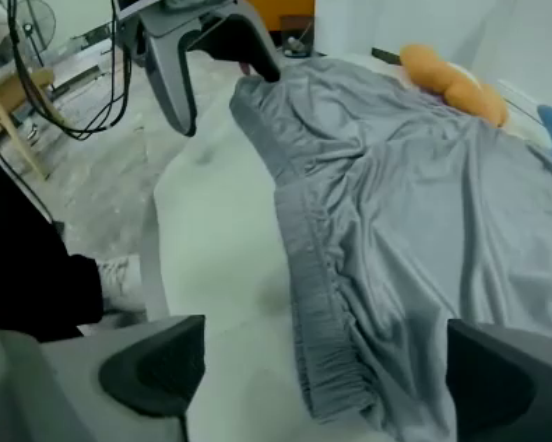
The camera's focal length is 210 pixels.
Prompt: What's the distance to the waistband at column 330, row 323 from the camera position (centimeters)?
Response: 12.2 cm

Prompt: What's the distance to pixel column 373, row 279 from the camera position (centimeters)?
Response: 12.6 cm

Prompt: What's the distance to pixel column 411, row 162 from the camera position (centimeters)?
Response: 16.6 cm

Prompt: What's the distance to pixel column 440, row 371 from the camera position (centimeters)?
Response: 8.9 cm

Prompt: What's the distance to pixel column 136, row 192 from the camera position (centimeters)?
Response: 56.4 cm

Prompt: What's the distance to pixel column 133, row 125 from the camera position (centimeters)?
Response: 81.0 cm

